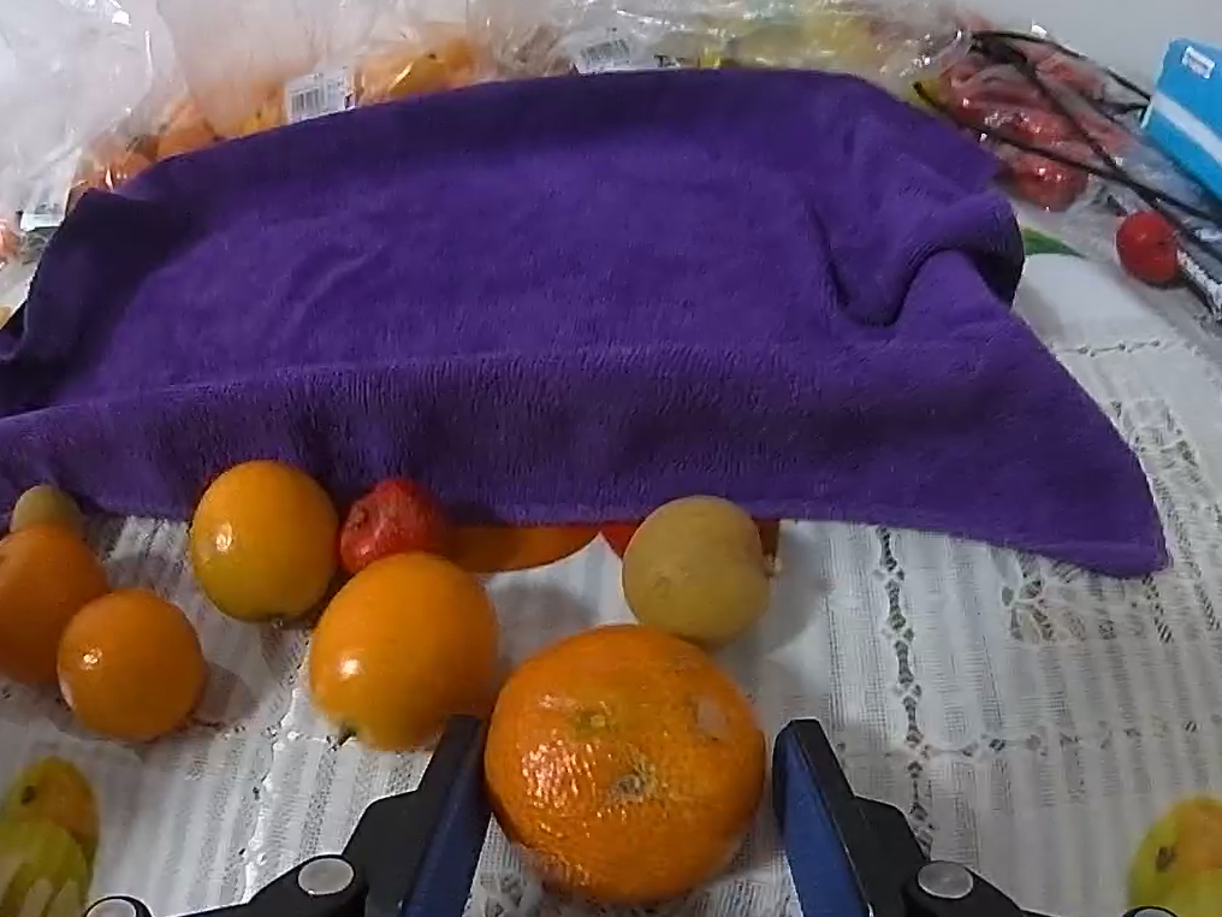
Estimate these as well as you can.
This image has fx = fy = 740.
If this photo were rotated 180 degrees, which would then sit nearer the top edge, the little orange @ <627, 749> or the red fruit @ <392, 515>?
The little orange
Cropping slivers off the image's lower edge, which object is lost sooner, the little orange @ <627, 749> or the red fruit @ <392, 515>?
The little orange
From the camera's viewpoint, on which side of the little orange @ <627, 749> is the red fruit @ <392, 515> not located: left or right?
Right
